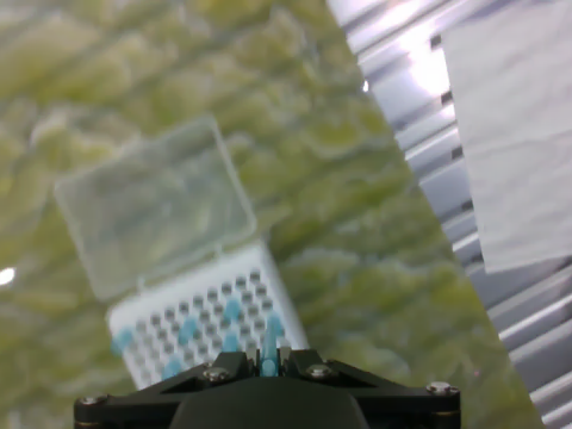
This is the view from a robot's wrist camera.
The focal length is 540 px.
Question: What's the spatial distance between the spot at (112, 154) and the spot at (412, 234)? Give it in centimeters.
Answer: 21.5cm

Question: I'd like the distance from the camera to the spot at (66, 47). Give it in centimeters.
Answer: 35.2cm

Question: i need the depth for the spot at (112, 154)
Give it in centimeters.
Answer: 36.3cm

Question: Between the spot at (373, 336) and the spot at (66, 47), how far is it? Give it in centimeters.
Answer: 29.0cm

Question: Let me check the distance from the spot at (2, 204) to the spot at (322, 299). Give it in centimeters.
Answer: 22.9cm

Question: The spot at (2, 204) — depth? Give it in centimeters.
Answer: 36.4cm

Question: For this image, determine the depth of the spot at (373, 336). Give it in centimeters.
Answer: 39.1cm

